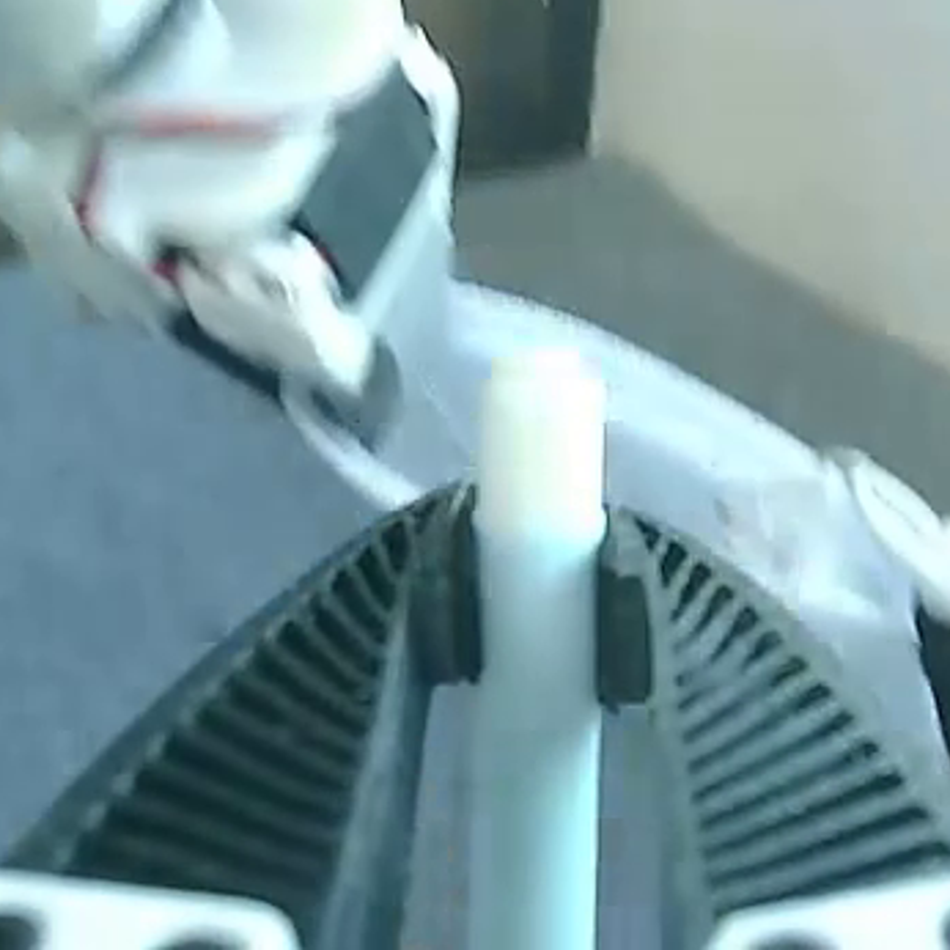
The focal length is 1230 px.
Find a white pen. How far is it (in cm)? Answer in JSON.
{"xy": [542, 415], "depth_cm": 12.2}
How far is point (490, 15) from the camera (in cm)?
73.9
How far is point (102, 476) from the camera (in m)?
0.47
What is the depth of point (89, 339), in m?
0.55
